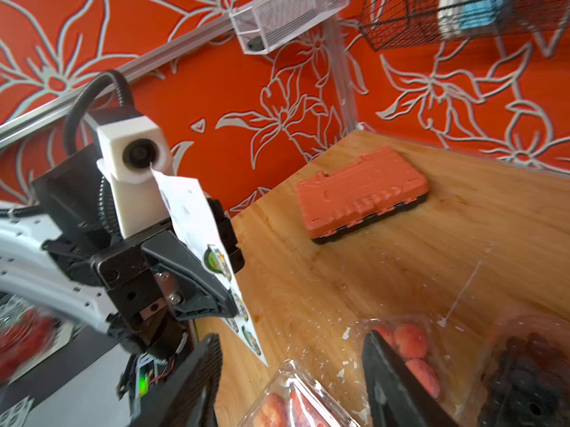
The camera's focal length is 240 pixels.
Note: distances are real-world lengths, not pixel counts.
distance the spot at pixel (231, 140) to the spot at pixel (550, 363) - 29.1 inches
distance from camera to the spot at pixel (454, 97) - 21.5 inches
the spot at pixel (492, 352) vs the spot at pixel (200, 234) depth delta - 4.4 inches
